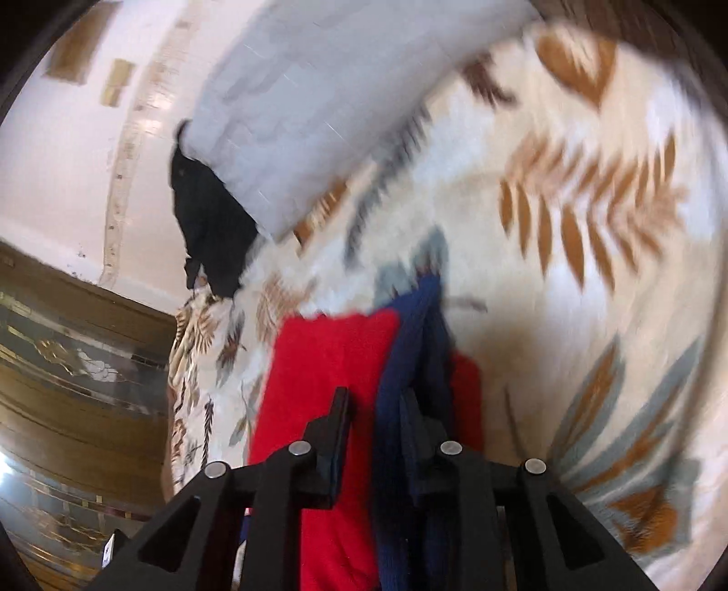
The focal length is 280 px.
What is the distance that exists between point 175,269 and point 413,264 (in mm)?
1280

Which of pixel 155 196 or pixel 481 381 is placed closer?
pixel 481 381

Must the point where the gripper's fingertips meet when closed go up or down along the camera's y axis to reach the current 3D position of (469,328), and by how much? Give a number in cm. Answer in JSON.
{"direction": "up", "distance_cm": 3.1}

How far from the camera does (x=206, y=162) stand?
14.86 inches

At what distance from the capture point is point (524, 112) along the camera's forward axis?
164 millimetres

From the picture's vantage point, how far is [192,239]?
1.823ft

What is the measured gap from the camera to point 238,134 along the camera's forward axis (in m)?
0.326

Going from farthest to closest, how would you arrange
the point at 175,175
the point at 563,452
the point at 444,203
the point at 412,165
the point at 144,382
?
the point at 144,382 > the point at 175,175 > the point at 412,165 > the point at 444,203 > the point at 563,452

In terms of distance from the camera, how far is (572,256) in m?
0.129

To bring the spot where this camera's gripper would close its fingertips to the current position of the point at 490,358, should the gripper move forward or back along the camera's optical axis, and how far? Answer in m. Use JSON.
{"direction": "forward", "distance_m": 0.025}

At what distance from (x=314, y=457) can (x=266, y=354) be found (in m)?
0.320

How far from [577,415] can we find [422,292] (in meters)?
0.130

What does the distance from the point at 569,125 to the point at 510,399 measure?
0.678ft

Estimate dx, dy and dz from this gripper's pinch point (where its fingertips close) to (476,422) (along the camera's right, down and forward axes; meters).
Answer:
(0.058, 0.020, 0.012)

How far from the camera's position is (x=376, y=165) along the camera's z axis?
307 millimetres

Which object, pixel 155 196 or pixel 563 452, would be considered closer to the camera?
pixel 563 452

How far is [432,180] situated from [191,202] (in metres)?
0.612

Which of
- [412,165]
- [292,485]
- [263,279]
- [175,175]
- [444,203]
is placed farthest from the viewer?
[175,175]

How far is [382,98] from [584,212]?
0.259 meters

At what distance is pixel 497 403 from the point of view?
0.462 feet

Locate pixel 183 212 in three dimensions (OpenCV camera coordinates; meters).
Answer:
(-0.491, -0.284, 0.581)

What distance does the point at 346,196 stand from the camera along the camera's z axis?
1.112 ft

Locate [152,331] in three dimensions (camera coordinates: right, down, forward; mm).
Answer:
(-1121, 55, 1129)

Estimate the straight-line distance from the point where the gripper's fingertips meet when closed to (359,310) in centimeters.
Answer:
13.8

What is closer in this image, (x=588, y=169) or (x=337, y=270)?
(x=588, y=169)

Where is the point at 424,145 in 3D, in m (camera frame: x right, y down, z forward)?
(0.057, -0.185, 0.252)

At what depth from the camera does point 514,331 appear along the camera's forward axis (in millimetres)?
148
